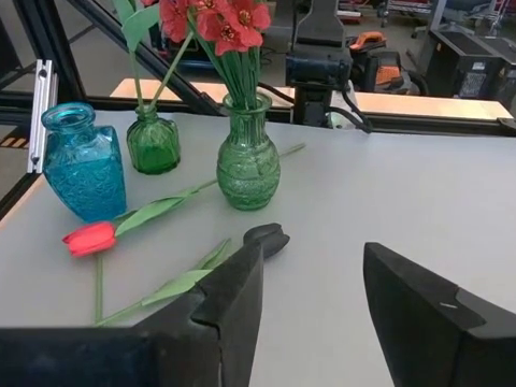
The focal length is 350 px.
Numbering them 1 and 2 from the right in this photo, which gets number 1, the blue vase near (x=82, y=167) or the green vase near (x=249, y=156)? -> the green vase
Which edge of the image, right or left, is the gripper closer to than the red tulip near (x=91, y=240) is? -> right
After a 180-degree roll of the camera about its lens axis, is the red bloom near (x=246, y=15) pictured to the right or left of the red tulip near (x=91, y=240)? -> left
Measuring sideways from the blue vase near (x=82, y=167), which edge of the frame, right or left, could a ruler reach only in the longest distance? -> right
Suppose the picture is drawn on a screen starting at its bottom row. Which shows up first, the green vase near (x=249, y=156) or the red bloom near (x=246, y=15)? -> the green vase
